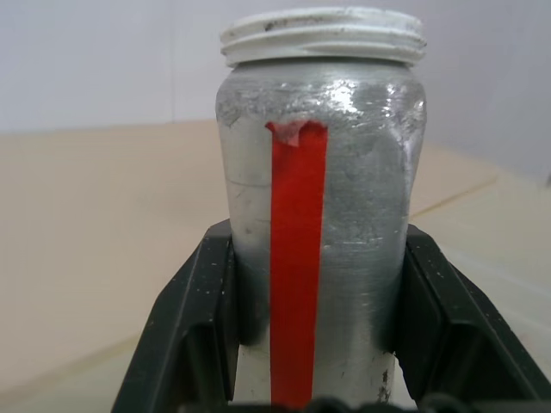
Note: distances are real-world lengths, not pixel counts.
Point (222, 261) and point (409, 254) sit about 4 cm from each other.
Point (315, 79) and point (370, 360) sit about 6 cm from each other.
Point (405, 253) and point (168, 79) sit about 51 cm from each other.
